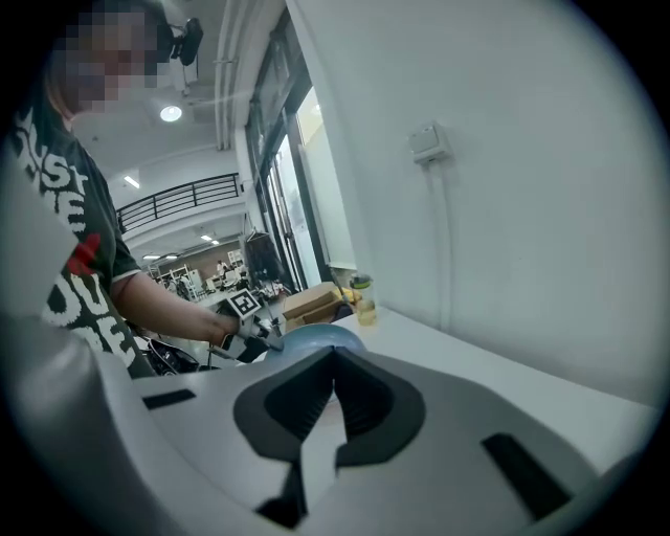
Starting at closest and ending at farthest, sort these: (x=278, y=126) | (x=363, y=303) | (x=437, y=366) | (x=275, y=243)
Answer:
1. (x=437, y=366)
2. (x=363, y=303)
3. (x=278, y=126)
4. (x=275, y=243)

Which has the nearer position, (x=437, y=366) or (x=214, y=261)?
(x=437, y=366)

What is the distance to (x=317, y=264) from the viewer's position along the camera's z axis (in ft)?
5.342

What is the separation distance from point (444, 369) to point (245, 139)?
5.279 meters

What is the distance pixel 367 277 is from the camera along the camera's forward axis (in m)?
0.493

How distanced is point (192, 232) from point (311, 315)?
6.262 m

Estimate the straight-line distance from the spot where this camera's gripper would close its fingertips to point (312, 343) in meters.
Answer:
0.381

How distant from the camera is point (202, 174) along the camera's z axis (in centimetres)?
335.4

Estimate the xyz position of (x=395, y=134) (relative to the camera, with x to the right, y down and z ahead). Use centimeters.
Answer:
(16.4, -37.4, 34.9)

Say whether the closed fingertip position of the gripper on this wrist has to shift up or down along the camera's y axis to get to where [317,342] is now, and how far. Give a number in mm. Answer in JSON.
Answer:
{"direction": "down", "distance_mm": 169}

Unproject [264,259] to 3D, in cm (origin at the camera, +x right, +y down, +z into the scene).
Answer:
(-134.3, -17.3, 279.0)

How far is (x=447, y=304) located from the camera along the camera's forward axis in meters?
0.395

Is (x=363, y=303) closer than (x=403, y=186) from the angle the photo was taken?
No

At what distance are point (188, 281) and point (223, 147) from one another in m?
4.526

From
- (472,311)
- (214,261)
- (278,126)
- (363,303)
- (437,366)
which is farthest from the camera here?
(214,261)

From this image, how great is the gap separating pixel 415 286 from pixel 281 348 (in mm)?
440

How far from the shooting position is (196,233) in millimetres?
4402

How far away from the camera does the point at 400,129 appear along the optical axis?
330mm

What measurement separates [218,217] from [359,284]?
5101 millimetres

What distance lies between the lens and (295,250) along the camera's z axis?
2.202 metres

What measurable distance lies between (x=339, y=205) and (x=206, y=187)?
475.5cm

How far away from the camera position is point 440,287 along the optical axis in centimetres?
40.3

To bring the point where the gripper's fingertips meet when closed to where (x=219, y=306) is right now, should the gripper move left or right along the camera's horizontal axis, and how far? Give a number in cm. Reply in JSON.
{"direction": "left", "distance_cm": 28.1}

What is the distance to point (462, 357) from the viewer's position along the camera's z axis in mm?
280

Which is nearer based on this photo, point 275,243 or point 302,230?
point 302,230

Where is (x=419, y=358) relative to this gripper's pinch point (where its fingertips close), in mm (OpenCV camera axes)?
(207, 165, 220)

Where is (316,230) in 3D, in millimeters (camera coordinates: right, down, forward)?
(-197, -373, 1536)
